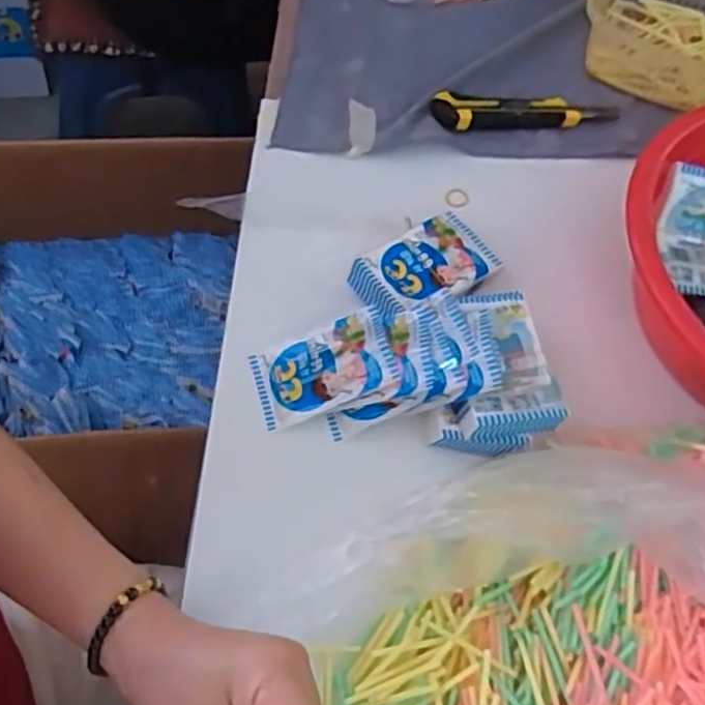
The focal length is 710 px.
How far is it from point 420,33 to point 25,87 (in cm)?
102.6

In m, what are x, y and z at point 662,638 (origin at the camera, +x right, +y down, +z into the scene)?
(0.175, 0.167, 0.440)

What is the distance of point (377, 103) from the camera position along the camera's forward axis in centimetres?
69.1

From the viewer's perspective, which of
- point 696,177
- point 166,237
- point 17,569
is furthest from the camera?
point 166,237

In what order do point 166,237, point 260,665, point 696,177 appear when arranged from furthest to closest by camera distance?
point 166,237 > point 696,177 > point 260,665

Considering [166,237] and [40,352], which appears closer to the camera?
[40,352]

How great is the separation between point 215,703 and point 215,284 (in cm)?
61.2

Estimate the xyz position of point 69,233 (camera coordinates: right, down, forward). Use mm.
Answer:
(-353, -148, 837)

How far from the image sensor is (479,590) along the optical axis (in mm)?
456

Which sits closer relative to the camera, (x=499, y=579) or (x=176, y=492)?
(x=499, y=579)

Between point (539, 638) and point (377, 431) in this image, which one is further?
point (377, 431)

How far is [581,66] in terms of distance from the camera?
0.759 m

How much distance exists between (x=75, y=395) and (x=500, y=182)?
0.503 meters

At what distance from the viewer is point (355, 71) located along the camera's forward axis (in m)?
0.707

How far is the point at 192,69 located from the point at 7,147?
1.296 ft

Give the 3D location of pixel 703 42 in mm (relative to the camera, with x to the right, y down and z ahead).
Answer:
(346, -313, 794)

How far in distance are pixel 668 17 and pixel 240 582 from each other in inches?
28.95

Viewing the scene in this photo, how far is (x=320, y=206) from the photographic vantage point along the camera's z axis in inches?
24.68

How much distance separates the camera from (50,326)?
793mm

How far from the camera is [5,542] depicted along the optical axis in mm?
358

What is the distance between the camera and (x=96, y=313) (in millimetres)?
826

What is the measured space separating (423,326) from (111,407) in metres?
0.428

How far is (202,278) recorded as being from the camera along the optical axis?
0.860 m
